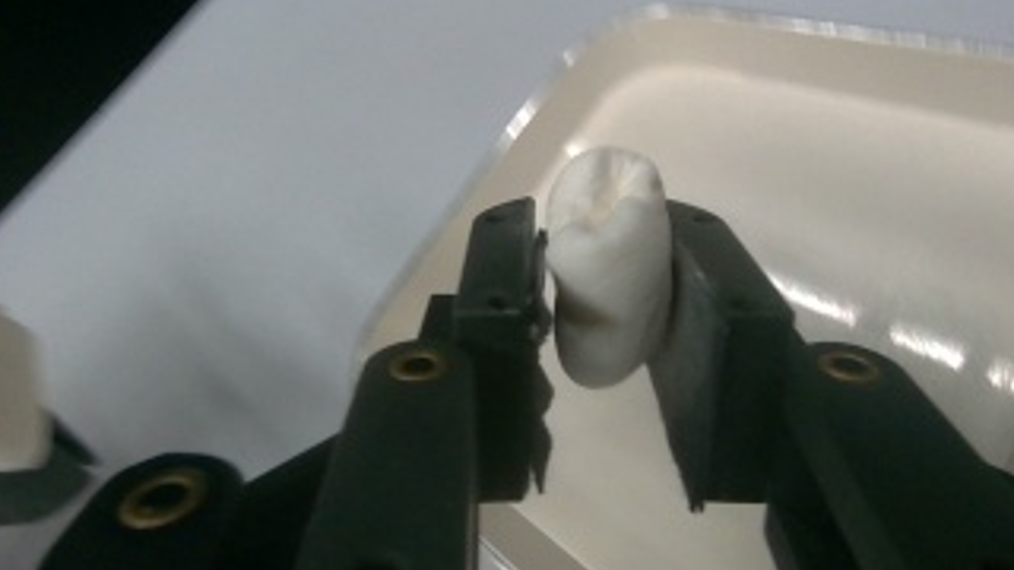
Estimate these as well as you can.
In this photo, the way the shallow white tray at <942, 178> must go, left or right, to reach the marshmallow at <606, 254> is left.
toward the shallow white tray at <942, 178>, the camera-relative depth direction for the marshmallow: farther
